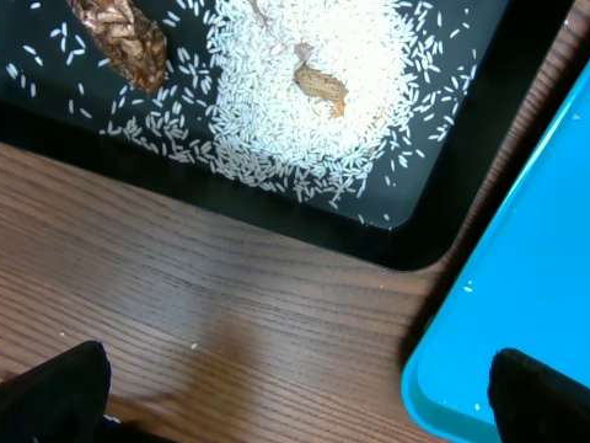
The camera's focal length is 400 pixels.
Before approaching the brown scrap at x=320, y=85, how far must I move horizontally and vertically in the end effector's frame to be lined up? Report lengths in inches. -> right by 0.4 in and up by 1.8 in
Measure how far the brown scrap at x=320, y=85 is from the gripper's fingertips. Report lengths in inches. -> 5.9 in
